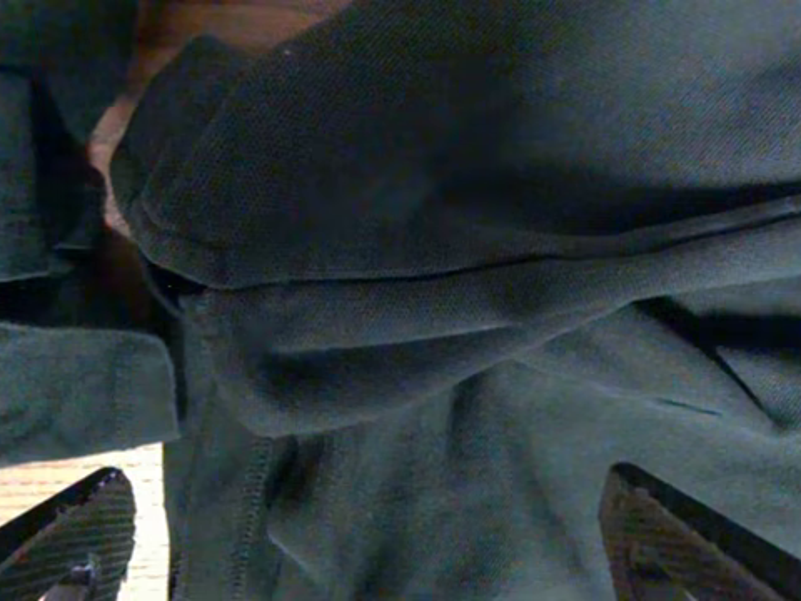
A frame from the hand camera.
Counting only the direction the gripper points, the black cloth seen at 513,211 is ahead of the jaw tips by 4.9 cm.
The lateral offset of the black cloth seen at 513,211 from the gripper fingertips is 3.6 cm to the right.
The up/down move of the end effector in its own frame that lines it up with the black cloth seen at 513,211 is 3.6 cm up.
